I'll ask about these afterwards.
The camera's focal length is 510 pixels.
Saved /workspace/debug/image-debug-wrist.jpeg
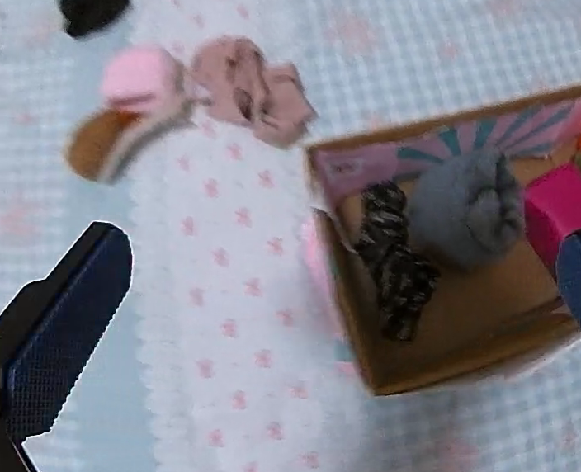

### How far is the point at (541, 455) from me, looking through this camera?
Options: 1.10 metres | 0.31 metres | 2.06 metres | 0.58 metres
0.31 metres

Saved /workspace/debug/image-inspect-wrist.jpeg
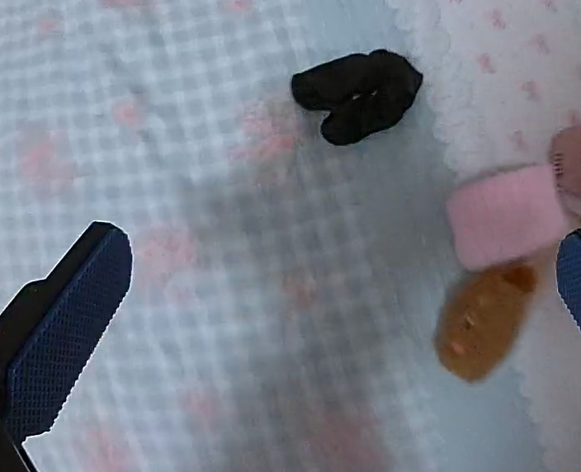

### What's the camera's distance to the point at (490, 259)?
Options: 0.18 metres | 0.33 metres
0.33 metres

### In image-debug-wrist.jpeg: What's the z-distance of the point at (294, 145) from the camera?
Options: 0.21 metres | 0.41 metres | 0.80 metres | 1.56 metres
0.41 metres

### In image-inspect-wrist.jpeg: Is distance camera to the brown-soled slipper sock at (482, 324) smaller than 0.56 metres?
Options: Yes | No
Yes

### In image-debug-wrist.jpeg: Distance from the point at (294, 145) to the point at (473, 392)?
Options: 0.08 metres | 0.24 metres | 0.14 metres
0.24 metres

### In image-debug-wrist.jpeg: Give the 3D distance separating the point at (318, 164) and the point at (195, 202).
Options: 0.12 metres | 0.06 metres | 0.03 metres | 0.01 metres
0.12 metres

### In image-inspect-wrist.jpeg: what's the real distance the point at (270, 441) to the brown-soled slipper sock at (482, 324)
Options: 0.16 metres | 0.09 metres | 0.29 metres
0.16 metres

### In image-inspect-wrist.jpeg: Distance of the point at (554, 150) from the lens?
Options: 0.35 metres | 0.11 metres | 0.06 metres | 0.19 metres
0.35 metres

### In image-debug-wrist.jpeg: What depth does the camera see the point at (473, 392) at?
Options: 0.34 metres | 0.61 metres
0.34 metres

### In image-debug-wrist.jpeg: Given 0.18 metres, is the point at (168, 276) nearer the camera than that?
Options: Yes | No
No

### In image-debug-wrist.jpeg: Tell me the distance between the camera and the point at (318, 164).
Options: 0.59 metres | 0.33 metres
0.33 metres

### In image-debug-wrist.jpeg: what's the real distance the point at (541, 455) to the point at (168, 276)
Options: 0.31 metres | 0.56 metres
0.31 metres

